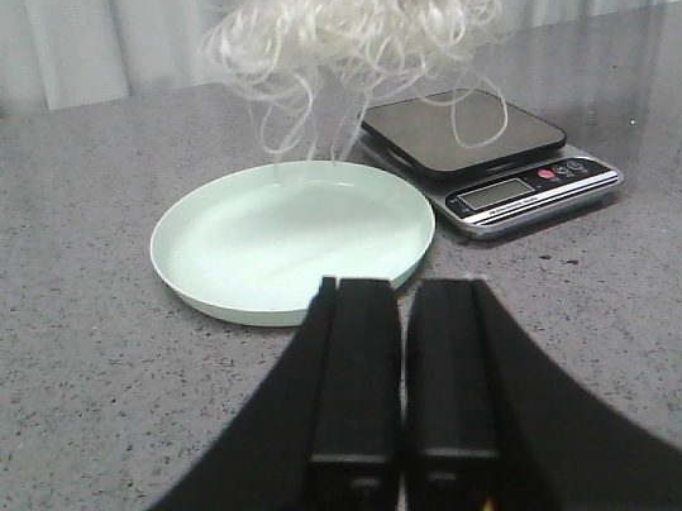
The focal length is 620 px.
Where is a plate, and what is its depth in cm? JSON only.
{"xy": [246, 248], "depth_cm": 41.8}
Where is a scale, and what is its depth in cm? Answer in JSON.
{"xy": [494, 166], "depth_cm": 46.7}
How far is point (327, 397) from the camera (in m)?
0.08
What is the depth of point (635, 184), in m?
0.50
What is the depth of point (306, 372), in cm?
8.3
